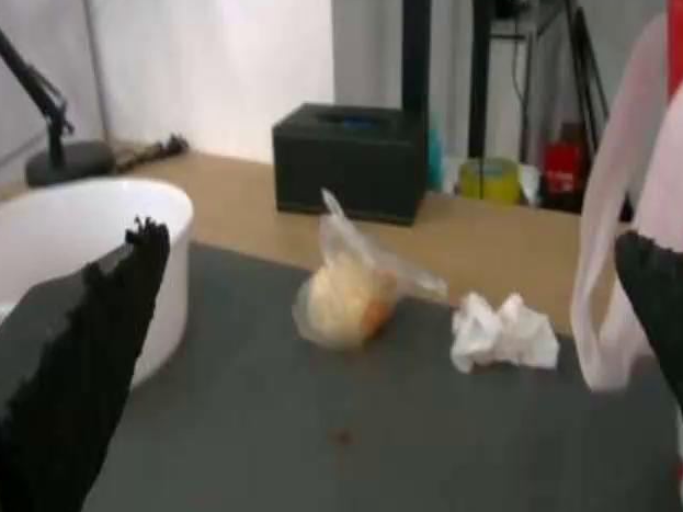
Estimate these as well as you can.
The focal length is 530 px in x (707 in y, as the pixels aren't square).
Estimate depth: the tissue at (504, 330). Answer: 48.6 cm
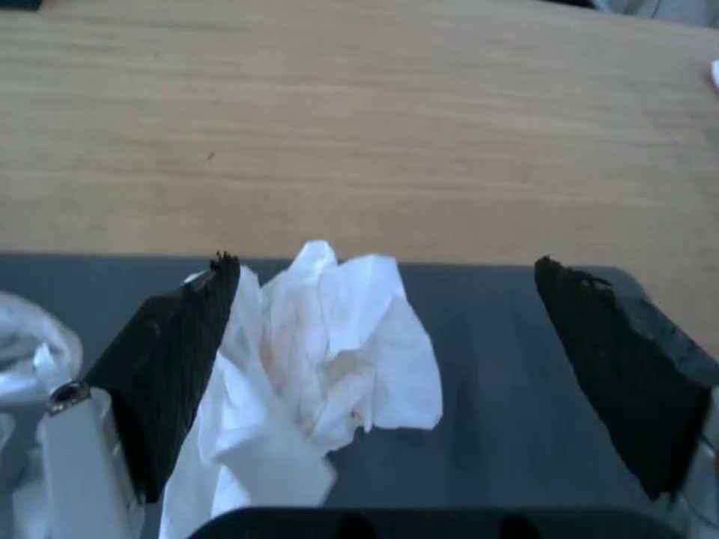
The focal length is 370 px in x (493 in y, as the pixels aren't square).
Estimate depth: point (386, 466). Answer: 12.7 cm
